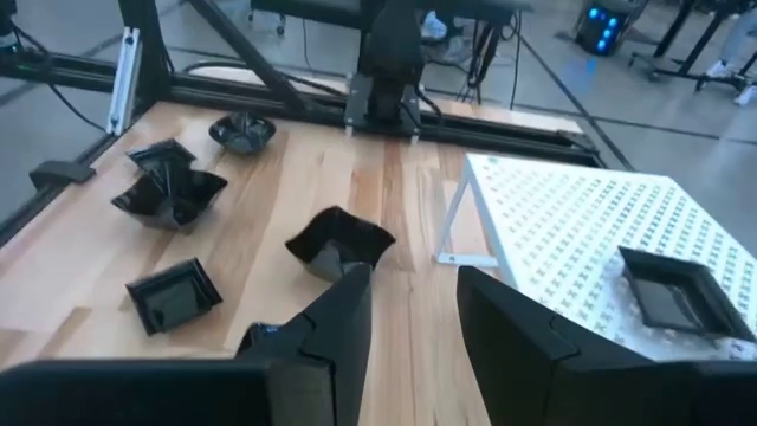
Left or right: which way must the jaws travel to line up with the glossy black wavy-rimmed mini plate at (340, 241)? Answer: left
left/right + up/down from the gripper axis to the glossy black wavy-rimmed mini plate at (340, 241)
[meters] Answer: left by 0.053 meters, down by 0.115 meters
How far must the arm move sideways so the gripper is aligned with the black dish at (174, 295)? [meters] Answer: left by 0.197 meters
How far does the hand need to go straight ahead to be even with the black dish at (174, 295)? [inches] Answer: 8.1 inches
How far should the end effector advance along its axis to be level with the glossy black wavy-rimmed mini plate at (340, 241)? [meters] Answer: 0.278 meters
